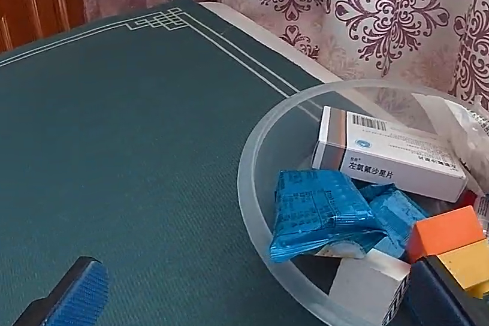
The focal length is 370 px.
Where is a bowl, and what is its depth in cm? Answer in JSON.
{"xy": [282, 140], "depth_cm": 24.9}
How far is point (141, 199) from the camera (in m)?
0.23
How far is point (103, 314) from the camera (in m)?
0.17
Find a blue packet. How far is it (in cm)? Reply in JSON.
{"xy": [322, 208], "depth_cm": 16.3}
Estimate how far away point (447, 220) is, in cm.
15.3
